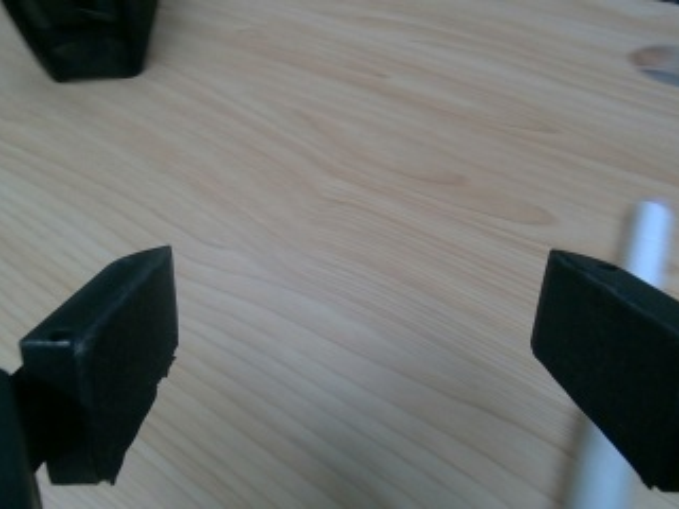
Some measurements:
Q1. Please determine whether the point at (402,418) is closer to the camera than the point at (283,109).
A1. Yep.

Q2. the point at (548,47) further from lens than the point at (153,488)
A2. Yep.

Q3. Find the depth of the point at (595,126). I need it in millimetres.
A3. In camera coordinates, the point at (595,126) has a depth of 252 mm.

